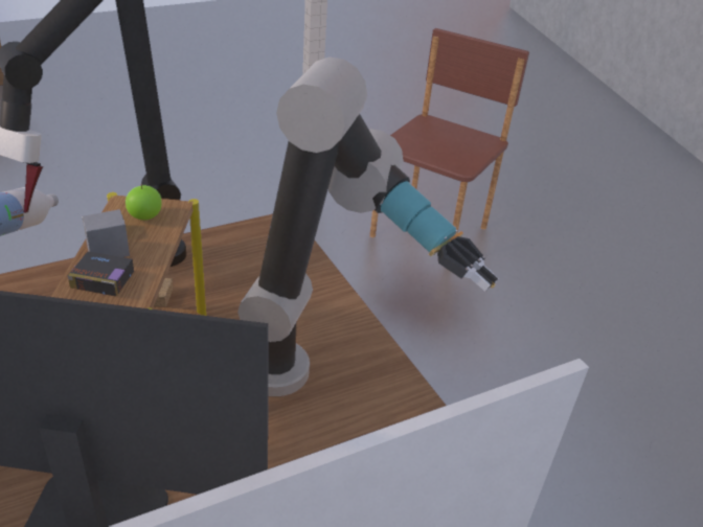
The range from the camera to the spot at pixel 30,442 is 104.8cm.
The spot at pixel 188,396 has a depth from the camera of 95.1cm.
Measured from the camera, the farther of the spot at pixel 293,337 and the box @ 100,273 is the spot at pixel 293,337.
